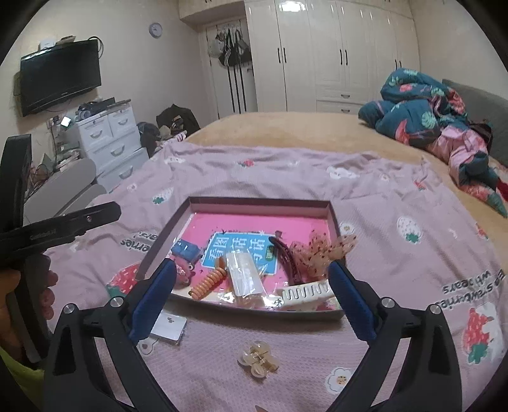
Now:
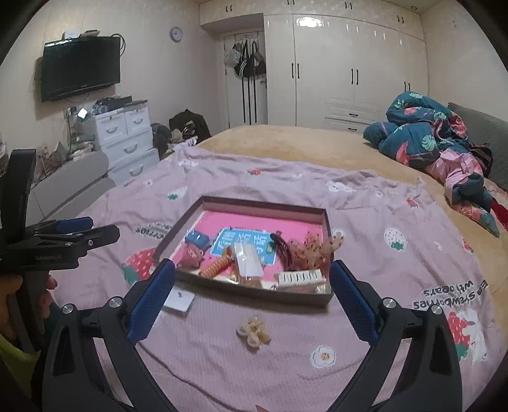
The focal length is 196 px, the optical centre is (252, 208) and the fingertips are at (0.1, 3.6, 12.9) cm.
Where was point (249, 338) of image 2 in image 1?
[253, 369]
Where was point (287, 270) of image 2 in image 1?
[292, 282]
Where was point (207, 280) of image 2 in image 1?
[199, 301]
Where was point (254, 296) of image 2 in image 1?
[255, 314]
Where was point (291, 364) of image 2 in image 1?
[304, 392]
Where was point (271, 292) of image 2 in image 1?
[275, 312]
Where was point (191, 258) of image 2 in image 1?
[178, 274]
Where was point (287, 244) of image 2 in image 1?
[290, 249]
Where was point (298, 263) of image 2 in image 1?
[304, 270]
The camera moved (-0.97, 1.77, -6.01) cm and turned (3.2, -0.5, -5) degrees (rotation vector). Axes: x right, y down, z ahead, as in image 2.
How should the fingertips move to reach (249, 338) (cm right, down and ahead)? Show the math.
Match in image 1: (253, 369)
Lens distortion: too large to triangulate
Depth by eye ≈ 20.7 cm
Right of the camera ≈ -0.3 cm
Down from the camera ≈ 16.5 cm
Offset = (right, down, depth) − fingertips = (-0.3, 16.5, 20.7) − (0.1, 3.6, 12.9) = (-0.4, 12.9, 7.8) cm
Between the fingers? no
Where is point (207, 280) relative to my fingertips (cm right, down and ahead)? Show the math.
Match in image 1: (199, 301)
Lens distortion: too large to triangulate
Depth by eye ≈ 27.4 cm
Right of the camera ≈ -6.7 cm
Down from the camera ≈ 10.9 cm
Offset = (right, down, depth) − fingertips = (-6.7, 10.9, 27.4) − (0.1, 3.6, 12.9) = (-6.8, 7.3, 14.5) cm
Between the fingers? no
